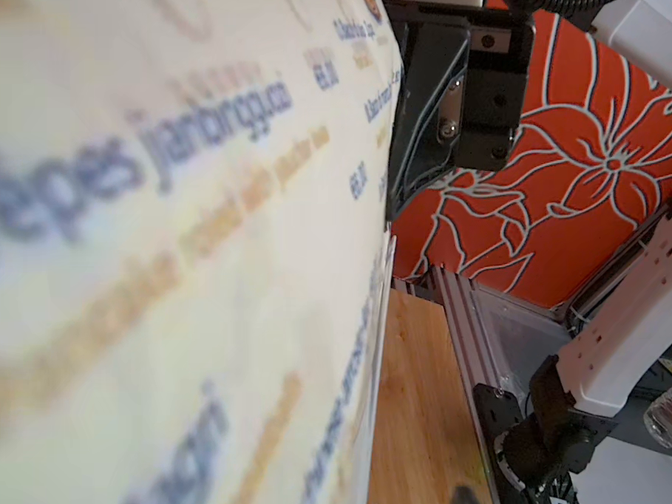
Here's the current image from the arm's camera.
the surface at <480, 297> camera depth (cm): 81.0
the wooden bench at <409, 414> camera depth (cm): 56.7
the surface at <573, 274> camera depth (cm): 82.9
